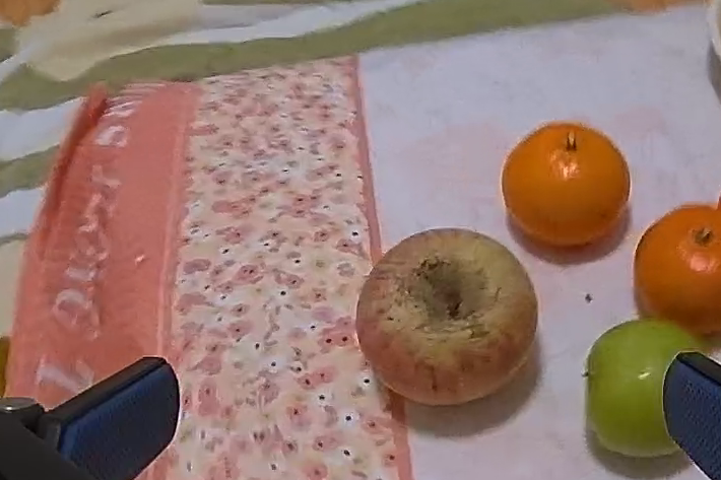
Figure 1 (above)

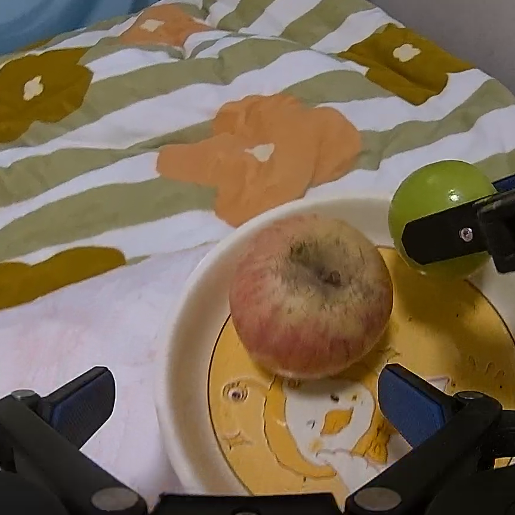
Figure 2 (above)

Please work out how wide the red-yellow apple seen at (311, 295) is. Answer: 6.9 cm
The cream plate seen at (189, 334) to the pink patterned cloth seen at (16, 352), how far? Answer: 11.6 cm
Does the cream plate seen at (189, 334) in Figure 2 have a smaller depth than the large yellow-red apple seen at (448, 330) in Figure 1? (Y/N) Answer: Y
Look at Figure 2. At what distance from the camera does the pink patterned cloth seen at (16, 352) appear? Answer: 23.8 cm
